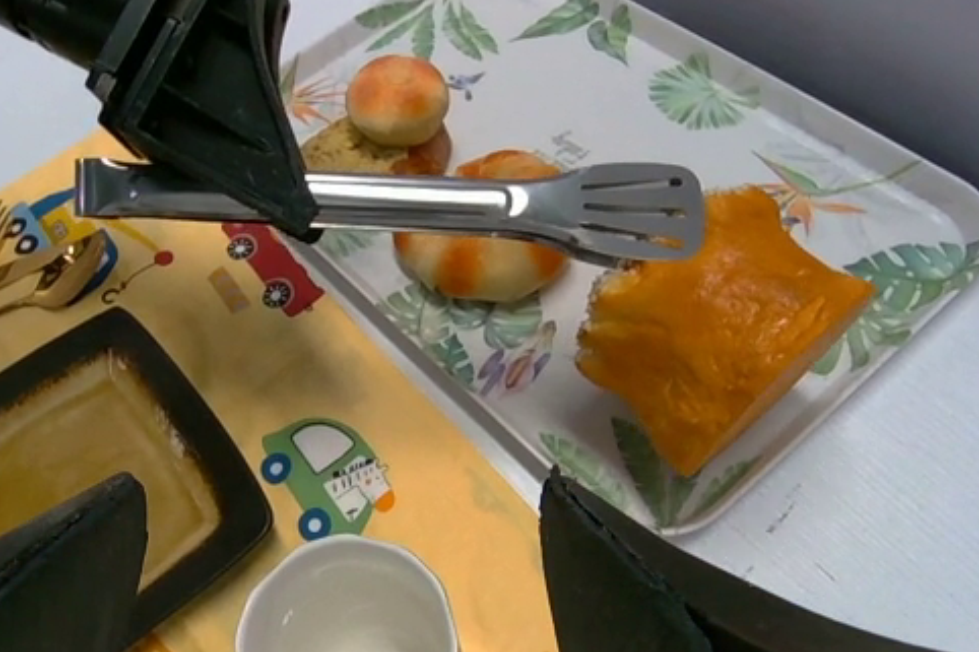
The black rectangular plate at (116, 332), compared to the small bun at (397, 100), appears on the left side in the image.
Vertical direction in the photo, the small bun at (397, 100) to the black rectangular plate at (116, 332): down.
